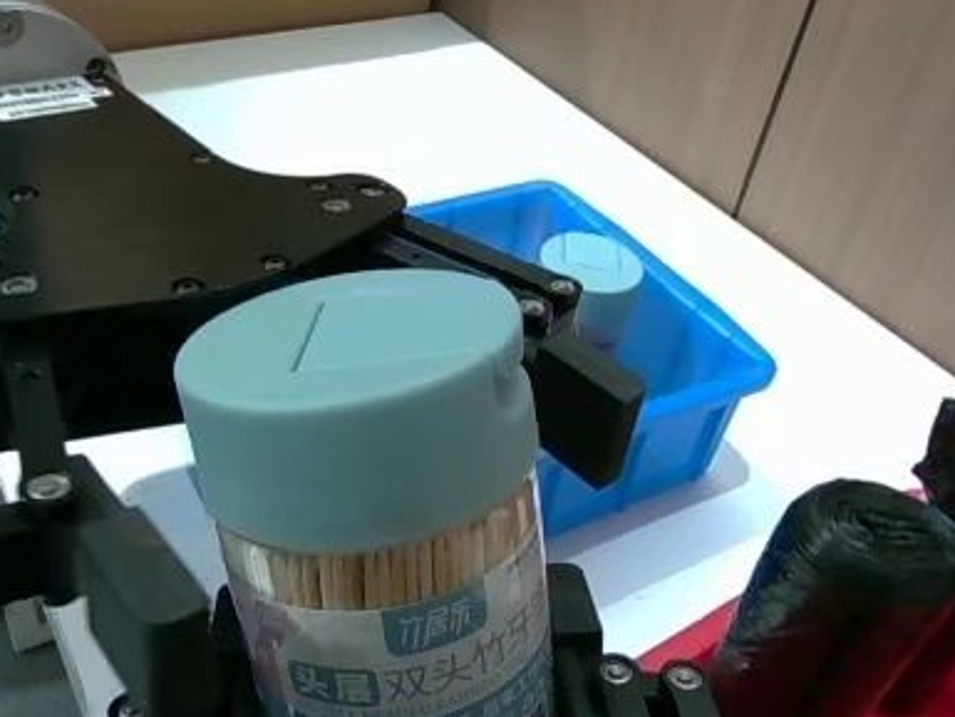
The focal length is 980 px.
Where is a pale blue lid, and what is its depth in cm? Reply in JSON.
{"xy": [353, 403], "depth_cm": 10.8}
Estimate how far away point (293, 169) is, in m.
0.665
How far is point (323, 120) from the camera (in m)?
0.725
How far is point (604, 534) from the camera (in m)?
0.442
